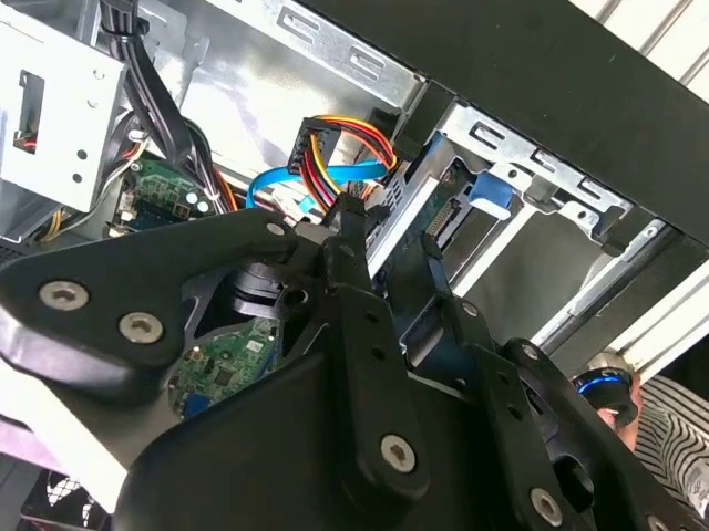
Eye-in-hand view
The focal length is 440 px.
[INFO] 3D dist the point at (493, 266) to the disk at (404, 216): 13cm
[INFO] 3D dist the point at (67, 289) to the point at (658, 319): 49cm
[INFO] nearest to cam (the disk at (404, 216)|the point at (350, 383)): the point at (350, 383)
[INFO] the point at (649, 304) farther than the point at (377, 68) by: 5cm
